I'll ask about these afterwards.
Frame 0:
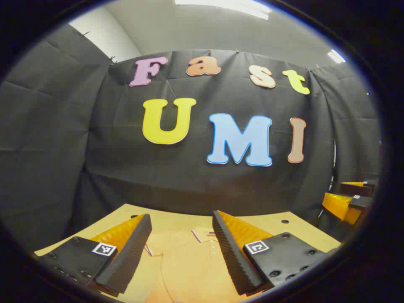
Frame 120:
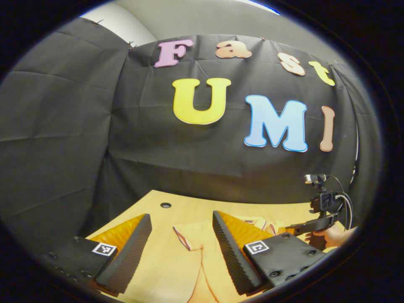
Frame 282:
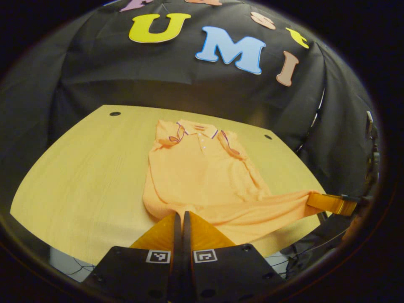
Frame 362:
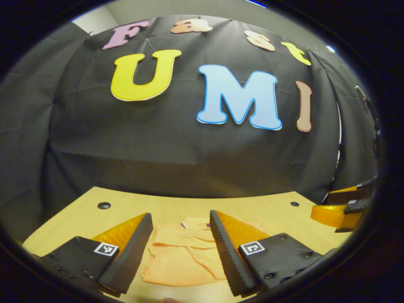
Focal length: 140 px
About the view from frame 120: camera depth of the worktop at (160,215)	53.3 cm
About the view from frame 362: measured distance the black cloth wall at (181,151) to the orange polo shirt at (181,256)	44.5 cm
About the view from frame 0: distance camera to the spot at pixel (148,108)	84.0 cm
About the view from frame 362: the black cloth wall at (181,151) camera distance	56.2 cm
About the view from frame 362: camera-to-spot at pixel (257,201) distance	56.8 cm
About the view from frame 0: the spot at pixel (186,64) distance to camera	88.6 cm
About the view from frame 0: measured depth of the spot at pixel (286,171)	77.1 cm
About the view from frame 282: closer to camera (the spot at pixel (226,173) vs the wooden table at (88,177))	The wooden table at (88,177)
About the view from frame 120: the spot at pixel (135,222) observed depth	10.9 cm
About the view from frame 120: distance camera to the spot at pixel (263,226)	46.8 cm
